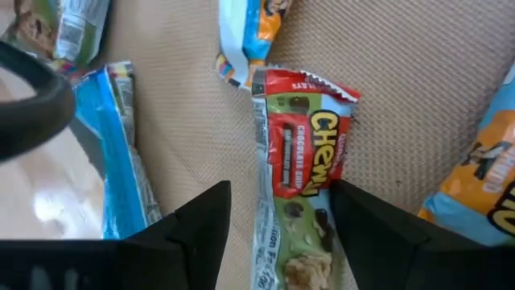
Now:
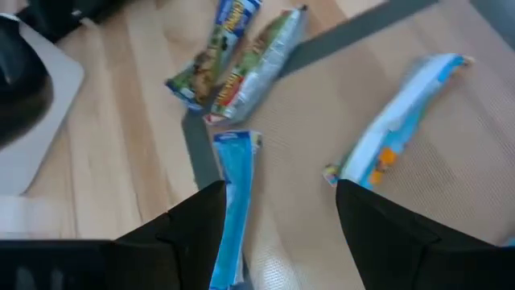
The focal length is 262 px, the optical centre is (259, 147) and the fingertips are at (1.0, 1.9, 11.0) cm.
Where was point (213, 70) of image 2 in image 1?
[39, 8]
